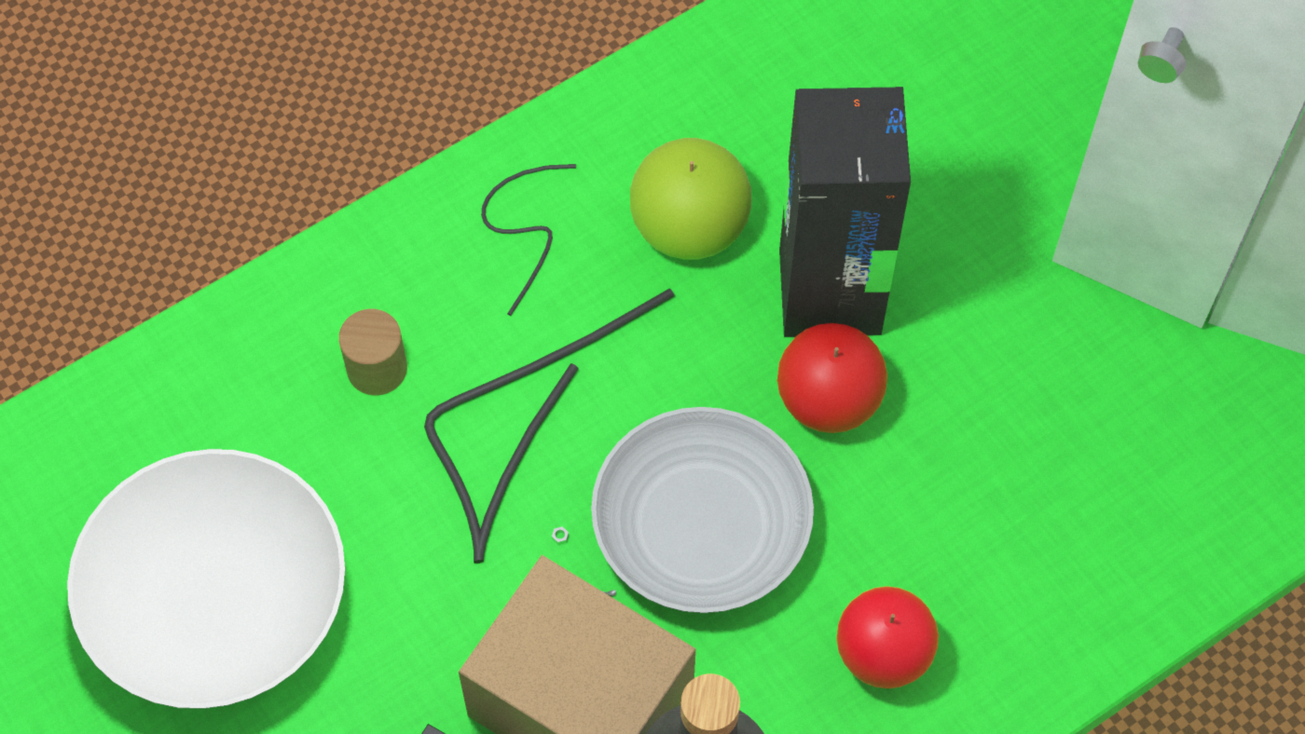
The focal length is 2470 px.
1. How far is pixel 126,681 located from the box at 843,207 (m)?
0.53 metres
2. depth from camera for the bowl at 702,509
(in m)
1.62 metres
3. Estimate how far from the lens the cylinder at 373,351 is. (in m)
1.62 metres
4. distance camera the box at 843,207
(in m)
1.52 metres
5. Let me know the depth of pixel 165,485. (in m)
1.59 metres
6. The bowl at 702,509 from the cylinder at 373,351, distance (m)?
0.24 metres
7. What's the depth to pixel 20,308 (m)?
2.65 metres
